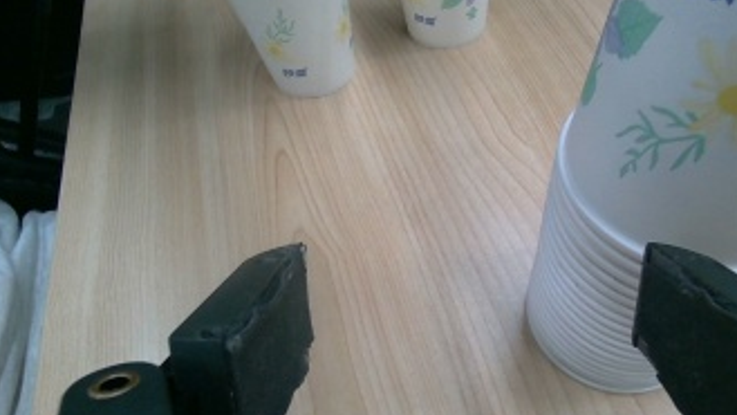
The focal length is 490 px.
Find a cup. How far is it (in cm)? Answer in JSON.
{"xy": [442, 3], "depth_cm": 28.6}
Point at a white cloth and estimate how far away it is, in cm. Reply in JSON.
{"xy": [3, 243], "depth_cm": 25.3}
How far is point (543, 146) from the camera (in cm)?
26.5
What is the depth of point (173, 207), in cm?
26.2
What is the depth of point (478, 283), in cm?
22.3
